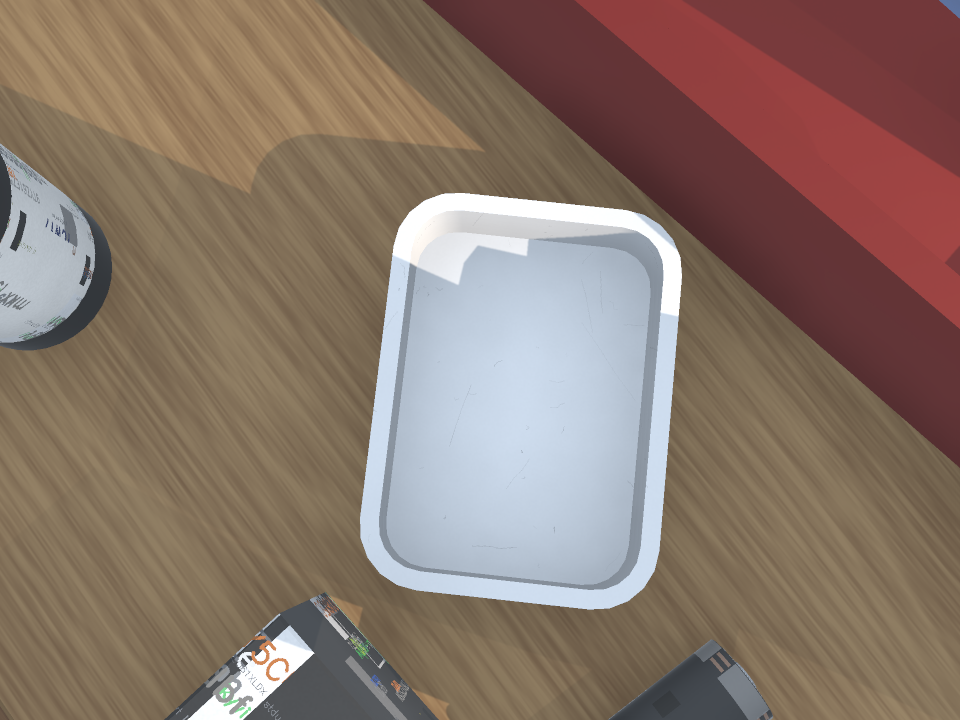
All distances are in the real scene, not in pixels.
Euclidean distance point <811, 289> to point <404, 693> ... 15.8 cm.
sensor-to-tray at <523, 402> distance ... 32.1 cm.
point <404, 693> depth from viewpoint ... 29.6 cm.
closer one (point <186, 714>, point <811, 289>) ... Point <186, 714>.
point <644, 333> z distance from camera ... 32.4 cm.
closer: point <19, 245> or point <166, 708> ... Point <19, 245>.
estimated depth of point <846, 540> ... 31.8 cm.
